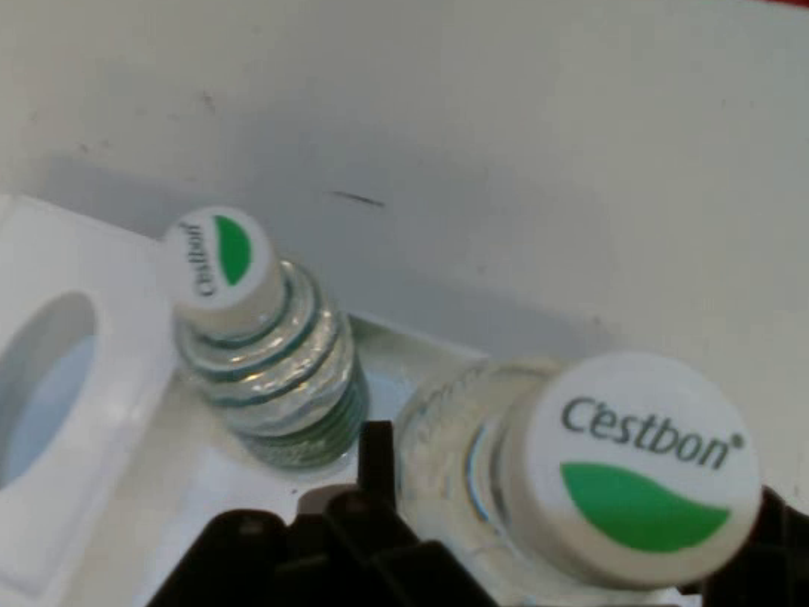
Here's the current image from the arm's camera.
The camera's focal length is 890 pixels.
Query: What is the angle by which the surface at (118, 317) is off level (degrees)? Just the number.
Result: 1
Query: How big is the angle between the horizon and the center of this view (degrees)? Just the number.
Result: 68
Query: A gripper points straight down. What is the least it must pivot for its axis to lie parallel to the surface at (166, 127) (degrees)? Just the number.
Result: 90
